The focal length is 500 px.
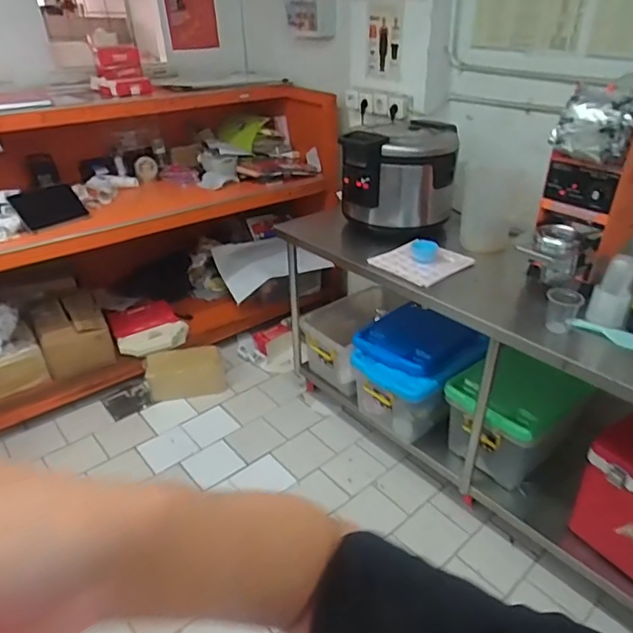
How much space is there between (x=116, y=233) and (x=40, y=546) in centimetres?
239.6

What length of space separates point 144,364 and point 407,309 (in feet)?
4.141

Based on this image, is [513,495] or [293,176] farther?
[293,176]

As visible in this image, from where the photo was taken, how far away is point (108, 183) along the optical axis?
244.5 centimetres

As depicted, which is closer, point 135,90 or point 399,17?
point 399,17

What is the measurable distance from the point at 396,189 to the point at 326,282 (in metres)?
1.116

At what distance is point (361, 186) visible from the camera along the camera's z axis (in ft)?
5.597

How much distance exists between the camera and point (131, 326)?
8.408ft

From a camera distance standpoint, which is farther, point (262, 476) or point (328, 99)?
point (328, 99)

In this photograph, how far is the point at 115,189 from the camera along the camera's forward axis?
249.1 centimetres

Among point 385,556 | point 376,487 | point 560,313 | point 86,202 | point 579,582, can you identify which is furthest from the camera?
point 86,202

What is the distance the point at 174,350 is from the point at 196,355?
4.14 inches

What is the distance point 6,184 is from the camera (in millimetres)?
2258

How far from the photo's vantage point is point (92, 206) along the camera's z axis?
7.477ft

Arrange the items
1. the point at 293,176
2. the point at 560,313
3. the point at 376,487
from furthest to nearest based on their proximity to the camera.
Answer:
the point at 293,176
the point at 376,487
the point at 560,313

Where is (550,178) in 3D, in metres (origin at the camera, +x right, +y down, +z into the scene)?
(0.679, -0.399, 1.411)

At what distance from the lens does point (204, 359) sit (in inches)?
96.20

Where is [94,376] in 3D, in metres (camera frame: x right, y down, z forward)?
(-1.035, 0.284, 2.404)

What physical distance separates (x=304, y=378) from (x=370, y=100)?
4.150 ft

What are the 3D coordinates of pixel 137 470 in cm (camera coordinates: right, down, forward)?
(-74.6, 64.6, 212.0)

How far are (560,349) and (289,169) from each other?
1.693 metres

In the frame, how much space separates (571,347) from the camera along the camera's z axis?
133.1 cm

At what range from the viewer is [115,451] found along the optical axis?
7.077 feet
